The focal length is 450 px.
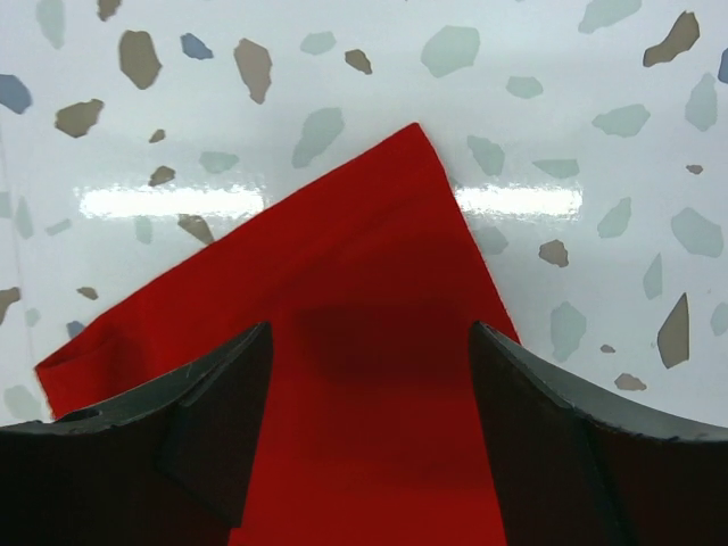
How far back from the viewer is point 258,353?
132mm

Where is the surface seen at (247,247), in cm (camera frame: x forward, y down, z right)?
(16.1, -1.2, -4.5)

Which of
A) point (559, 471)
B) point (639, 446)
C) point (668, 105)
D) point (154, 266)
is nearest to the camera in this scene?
point (639, 446)

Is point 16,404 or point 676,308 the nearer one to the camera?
point 676,308

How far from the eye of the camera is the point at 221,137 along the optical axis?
155mm

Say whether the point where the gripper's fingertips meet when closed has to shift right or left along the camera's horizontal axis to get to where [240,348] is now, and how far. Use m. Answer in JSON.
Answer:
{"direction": "left", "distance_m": 0.033}

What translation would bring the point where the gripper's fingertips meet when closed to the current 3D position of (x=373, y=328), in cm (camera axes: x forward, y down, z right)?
(1.2, -0.1, 0.2)

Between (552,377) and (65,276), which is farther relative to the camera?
(65,276)

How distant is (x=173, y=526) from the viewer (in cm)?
7.8

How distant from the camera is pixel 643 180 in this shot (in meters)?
0.149

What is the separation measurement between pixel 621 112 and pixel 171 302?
6.69 inches

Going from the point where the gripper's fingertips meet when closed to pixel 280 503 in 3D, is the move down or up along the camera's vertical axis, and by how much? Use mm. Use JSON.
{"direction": "down", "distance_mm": 71}

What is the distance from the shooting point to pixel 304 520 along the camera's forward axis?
17.7 cm

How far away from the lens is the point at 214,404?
0.095 meters

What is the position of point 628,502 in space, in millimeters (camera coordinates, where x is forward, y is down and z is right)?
(59, 29, 34)

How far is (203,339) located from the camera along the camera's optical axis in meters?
0.168

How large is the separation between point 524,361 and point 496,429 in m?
0.023

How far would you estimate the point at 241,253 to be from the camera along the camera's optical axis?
0.528 ft

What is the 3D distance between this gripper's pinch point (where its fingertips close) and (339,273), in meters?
0.025

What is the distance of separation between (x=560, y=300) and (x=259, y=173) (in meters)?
0.115

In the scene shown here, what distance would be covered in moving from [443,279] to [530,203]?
39 millimetres

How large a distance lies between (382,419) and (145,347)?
0.094 metres

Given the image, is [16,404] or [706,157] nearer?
[706,157]

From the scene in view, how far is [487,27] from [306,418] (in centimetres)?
15.0

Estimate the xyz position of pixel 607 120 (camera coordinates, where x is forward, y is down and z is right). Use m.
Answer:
(0.146, -0.053, 0.077)

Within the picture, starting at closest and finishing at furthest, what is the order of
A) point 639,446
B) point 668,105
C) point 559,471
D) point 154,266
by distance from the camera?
point 639,446
point 559,471
point 668,105
point 154,266

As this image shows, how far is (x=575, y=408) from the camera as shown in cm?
7.7
